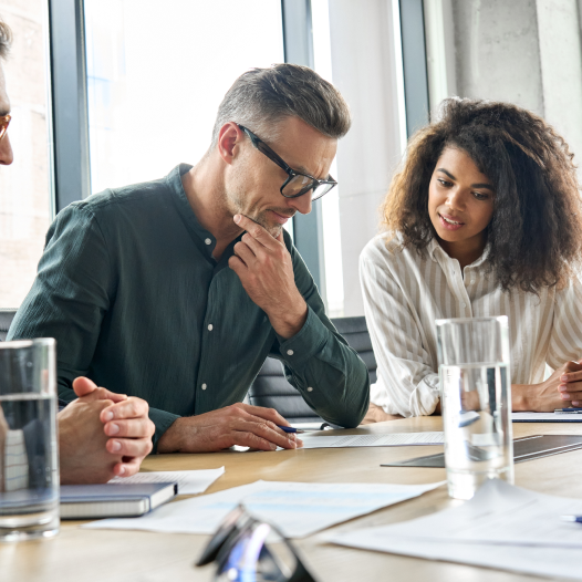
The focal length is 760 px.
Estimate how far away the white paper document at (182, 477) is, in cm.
101.7
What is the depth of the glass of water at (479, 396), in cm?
77.4
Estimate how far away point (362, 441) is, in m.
1.408
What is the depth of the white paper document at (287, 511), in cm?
78.0
